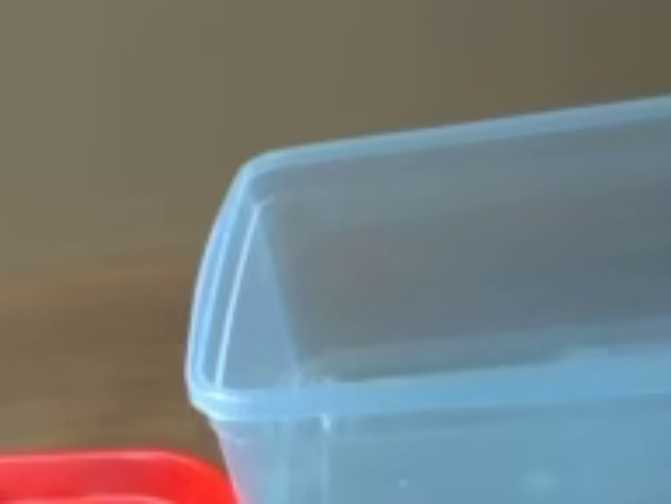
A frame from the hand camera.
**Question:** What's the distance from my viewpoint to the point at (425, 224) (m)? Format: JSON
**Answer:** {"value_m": 0.441}

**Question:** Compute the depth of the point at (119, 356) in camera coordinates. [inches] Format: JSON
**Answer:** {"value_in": 20.7}

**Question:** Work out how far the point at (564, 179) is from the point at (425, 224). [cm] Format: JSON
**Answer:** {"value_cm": 5.2}

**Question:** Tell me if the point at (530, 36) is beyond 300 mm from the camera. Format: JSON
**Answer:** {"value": true}

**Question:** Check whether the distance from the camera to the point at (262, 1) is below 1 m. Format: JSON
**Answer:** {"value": true}

